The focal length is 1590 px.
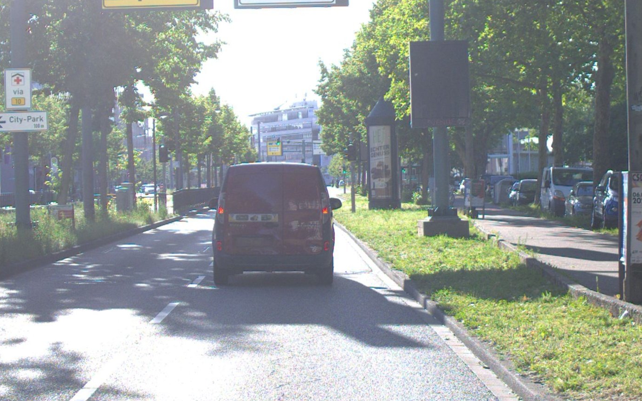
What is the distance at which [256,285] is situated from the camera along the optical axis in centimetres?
2412

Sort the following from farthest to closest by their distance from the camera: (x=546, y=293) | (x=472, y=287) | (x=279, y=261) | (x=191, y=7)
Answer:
1. (x=191, y=7)
2. (x=279, y=261)
3. (x=472, y=287)
4. (x=546, y=293)

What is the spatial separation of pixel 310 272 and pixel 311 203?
0.96 m

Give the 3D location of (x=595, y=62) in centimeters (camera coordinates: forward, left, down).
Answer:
(5721, -988, -494)

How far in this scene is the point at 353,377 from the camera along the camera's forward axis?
12.4 meters

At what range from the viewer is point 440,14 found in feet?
145

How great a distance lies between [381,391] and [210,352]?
304cm

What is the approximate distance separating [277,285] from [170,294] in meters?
2.56

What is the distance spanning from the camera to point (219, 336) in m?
15.7

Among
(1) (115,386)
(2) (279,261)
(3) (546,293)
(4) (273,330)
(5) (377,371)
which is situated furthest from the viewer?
(2) (279,261)

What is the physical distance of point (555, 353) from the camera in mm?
12576

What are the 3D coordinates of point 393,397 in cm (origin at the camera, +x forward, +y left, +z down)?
(1121, -51, 138)

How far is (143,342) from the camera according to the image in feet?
49.3

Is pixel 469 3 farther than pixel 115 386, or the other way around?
pixel 469 3

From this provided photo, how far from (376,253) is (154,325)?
17733 mm

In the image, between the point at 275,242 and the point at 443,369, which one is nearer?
the point at 443,369

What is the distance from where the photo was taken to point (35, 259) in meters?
27.3

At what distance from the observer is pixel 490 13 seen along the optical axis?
1626 inches

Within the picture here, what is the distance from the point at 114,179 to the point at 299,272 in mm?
28737

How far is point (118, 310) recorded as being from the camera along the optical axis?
62.5 feet

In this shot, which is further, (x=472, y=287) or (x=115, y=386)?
(x=472, y=287)

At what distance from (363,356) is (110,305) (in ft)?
22.2

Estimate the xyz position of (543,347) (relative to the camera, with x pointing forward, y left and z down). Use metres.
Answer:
(12.88, -1.80, 1.18)
